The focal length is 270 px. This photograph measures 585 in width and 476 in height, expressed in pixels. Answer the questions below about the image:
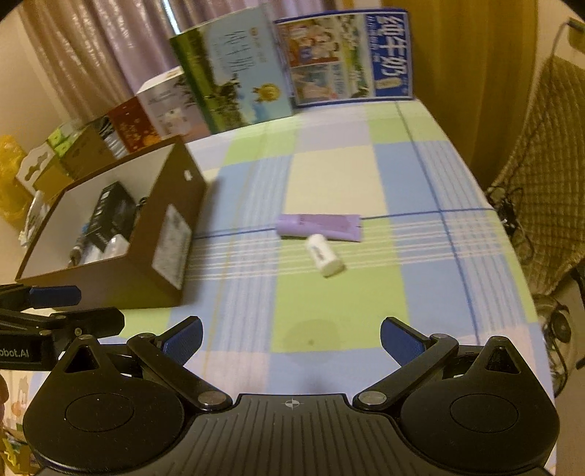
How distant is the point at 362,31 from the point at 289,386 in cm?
62.6

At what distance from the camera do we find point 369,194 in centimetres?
38.2

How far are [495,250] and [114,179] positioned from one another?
0.652 meters

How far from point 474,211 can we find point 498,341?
1.071 feet

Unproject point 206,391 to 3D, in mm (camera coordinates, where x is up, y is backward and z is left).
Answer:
(-34, -60, 21)

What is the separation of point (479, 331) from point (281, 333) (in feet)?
0.722

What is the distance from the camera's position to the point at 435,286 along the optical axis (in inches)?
11.00

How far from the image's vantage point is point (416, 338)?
0.317ft

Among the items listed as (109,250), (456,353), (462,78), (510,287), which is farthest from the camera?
(462,78)

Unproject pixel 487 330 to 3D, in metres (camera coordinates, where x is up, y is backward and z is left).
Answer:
(-0.083, -0.231, -0.211)

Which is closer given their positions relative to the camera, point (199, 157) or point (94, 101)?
point (199, 157)

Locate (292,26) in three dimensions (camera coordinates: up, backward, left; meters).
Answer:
(0.467, -0.419, 0.000)

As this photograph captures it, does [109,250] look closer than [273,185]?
Yes

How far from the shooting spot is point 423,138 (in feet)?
1.417

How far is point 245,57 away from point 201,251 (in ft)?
1.320

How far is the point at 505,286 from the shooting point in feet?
0.825

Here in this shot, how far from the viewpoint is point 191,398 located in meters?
0.056

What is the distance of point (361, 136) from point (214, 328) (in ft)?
1.357

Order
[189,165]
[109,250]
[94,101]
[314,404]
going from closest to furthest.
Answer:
1. [314,404]
2. [109,250]
3. [189,165]
4. [94,101]

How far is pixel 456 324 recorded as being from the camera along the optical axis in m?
0.247

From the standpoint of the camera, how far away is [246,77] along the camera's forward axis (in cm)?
48.8

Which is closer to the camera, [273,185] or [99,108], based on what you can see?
[273,185]

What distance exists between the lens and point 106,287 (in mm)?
301
